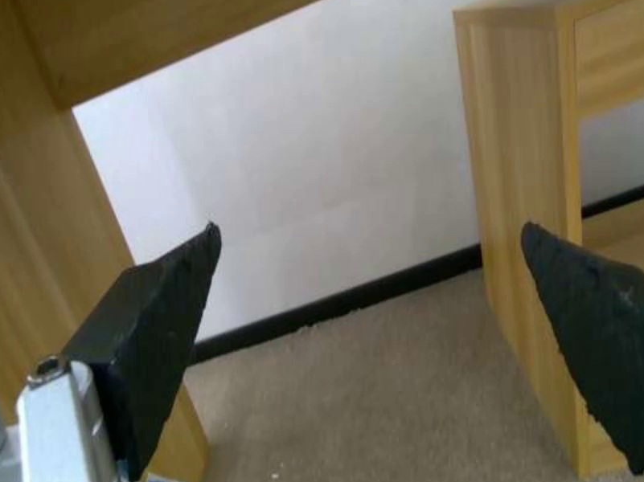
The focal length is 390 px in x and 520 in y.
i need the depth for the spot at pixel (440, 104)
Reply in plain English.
In this image, the depth of the spot at pixel (440, 104) is roughly 905 millimeters.
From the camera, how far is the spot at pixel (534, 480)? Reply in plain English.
The spot at pixel (534, 480) appears at a camera distance of 562 millimeters.
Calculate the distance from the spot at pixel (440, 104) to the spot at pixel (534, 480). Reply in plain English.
A string stretched from the spot at pixel (440, 104) to the spot at pixel (534, 480) would measure 619 millimeters.
